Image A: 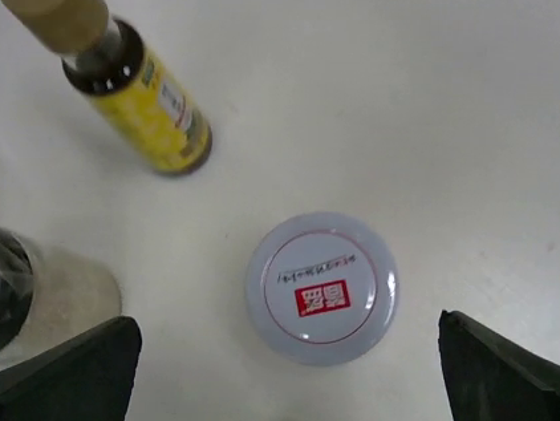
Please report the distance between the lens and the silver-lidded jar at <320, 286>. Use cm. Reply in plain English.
The depth of the silver-lidded jar at <320, 286> is 20.4 cm.
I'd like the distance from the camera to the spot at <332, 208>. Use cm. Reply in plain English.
The camera's distance to the spot at <332, 208> comes out to 30.7 cm.
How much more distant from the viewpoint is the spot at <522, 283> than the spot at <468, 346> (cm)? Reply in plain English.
Compared with the spot at <468, 346>, the spot at <522, 283> is farther from the lens by 16.3 cm.
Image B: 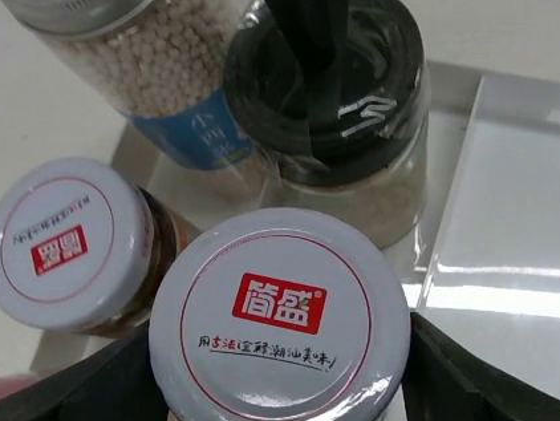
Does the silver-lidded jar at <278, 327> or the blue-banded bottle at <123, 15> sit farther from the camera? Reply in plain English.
Comparing the blue-banded bottle at <123, 15> and the silver-lidded jar at <278, 327>, the more distant object is the blue-banded bottle.
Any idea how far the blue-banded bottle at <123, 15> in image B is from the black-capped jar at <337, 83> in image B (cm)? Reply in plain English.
The vector from the blue-banded bottle at <123, 15> in image B to the black-capped jar at <337, 83> in image B has a length of 6.1 cm.
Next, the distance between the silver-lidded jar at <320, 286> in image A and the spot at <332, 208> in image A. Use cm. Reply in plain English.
Straight-line distance, the silver-lidded jar at <320, 286> in image A to the spot at <332, 208> in image A: 10.9 cm.
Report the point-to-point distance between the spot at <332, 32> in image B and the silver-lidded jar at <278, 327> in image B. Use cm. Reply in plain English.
The real-world distance between the spot at <332, 32> in image B and the silver-lidded jar at <278, 327> in image B is approximately 8.6 cm.
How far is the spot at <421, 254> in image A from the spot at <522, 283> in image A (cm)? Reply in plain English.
The 3D distance between the spot at <421, 254> in image A and the spot at <522, 283> in image A comes to 5.8 cm.
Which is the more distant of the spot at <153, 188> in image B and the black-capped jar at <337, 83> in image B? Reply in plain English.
Measured from the camera, the farther of the spot at <153, 188> in image B and the black-capped jar at <337, 83> in image B is the spot at <153, 188> in image B.
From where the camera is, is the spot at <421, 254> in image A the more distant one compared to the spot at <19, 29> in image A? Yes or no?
No
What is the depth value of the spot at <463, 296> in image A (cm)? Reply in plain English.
The spot at <463, 296> in image A appears at a camera distance of 28.4 cm.
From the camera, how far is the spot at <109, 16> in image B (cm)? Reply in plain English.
The distance from the camera to the spot at <109, 16> in image B is 14.6 cm.
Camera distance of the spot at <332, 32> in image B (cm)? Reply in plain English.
The range from the camera to the spot at <332, 32> in image B is 15.3 cm.
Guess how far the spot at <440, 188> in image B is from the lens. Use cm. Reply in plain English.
Along the camera's viewing axis, the spot at <440, 188> in image B is 25.2 cm out.
